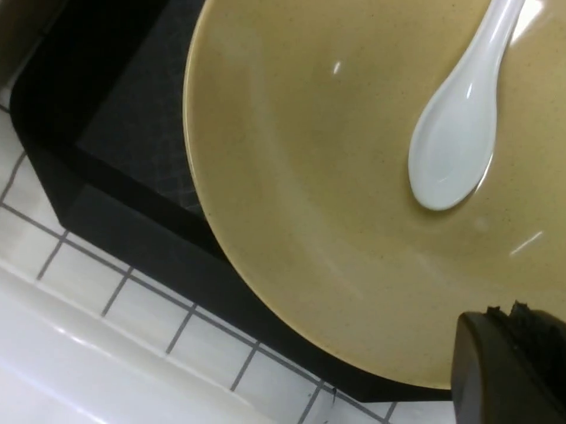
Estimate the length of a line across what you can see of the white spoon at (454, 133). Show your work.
Actual size: about 9.0 cm
Edges: (439, 210), (475, 32)
Size in pixels = sqrt((475 - 439)^2 + (210 - 32)^2) = 182 px
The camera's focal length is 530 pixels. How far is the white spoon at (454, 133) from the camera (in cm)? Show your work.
Depth = focal length * actual size / size in pixels = 530 * 9.0 / 182 = 26.2 cm
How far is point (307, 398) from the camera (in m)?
0.28
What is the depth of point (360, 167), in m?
0.27
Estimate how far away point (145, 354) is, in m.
0.28
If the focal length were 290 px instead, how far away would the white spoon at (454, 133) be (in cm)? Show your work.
Depth = focal length * actual size / size in pixels = 290 * 9.0 / 182 = 14.3 cm
